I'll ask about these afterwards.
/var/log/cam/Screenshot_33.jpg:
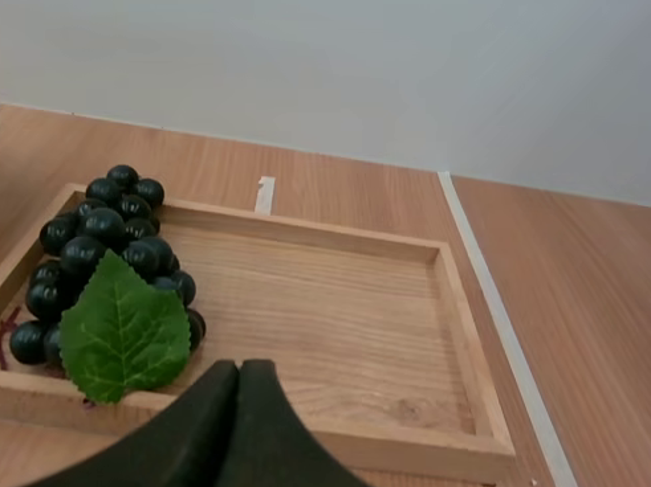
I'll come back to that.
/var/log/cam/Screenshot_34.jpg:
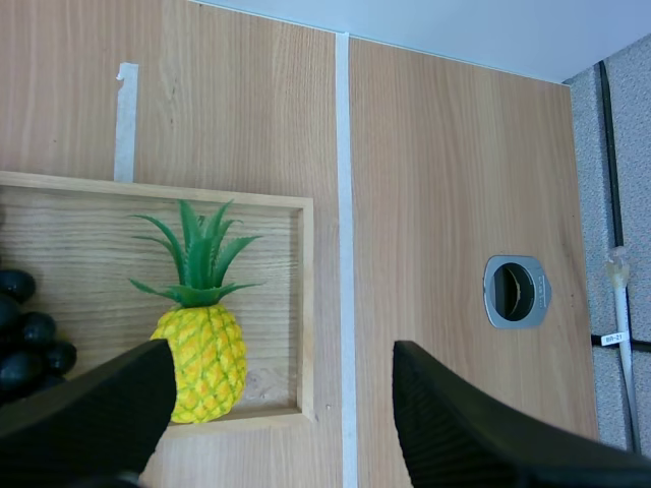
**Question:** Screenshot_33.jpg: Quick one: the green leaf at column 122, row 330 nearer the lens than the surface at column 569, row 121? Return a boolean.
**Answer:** true

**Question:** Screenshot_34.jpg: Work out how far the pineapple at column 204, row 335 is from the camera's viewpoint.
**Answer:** 21.9 cm

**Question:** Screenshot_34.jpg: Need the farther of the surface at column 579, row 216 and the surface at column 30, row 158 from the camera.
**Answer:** the surface at column 579, row 216

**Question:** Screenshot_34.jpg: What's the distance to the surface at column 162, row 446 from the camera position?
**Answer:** 26.5 cm

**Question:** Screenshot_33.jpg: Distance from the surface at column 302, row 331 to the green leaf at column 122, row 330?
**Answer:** 10.6 cm

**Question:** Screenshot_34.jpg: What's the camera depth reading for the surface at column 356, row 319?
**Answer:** 32.1 cm

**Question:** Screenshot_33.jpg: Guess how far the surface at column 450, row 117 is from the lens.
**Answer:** 46.8 cm

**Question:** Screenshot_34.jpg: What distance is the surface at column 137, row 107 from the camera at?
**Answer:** 28.0 cm

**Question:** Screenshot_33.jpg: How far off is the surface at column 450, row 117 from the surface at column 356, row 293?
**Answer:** 22.5 cm

